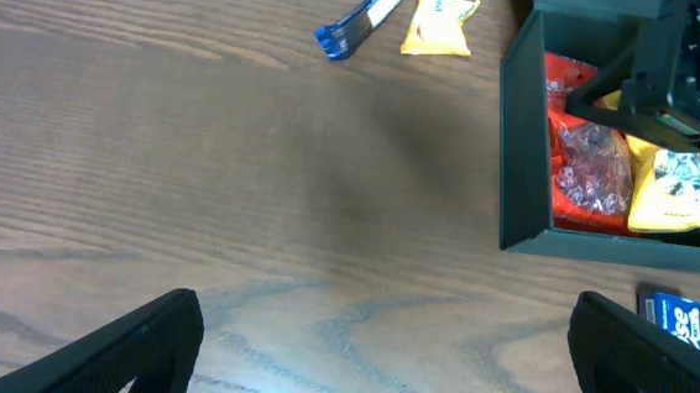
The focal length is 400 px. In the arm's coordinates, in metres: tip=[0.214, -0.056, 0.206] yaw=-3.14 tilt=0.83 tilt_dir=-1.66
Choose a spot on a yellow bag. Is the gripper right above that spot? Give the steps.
Yellow bag: pixel (435, 36)
Going straight down, the gripper lands at: (350, 320)
Gap right in the picture ≈ 0.066 m
Gap up in the picture ≈ 0.242 m
Picture right, in the arm's axes = (cos(yaw), sin(yaw)) = (cos(-3.14), sin(-3.14)) = (-1.000, -0.002)
Picture up, in the arm's axes = (-sin(yaw), cos(yaw)) = (0.002, -1.000)
Move = gap right · picture right + gap up · picture up = 0.066 · (-1.000, -0.002) + 0.242 · (0.002, -1.000) = (-0.066, -0.242) m
Goal = tip + move = (0.214, -0.056) + (-0.066, -0.242) = (0.148, -0.298) m
Distance to move = √((-0.066)² + (-0.242)²) = 0.251 m
Lined up (within 0.02 m)? 0.251 ≥ 0.02, so no
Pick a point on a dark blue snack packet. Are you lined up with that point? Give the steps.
Dark blue snack packet: pixel (339, 36)
Going straight down, the gripper lands at: (350, 320)
Gap right in the picture ≈ -0.020 m
Gap up in the picture ≈ 0.233 m
Picture right, in the arm's axes = (cos(yaw), sin(yaw)) = (cos(-3.14), sin(-3.14)) = (-1.000, -0.002)
Picture up, in the arm's axes = (-sin(yaw), cos(yaw)) = (0.002, -1.000)
Move = gap right · picture right + gap up · picture up = -0.020 · (-1.000, -0.002) + 0.233 · (0.002, -1.000) = (0.020, -0.233) m
Goal = tip + move = (0.214, -0.056) + (0.020, -0.233) = (0.234, -0.289) m
Distance to move = √(0.020² + (-0.233)²) = 0.234 m
Lined up (within 0.02 m)? 0.234 ≥ 0.02, so no
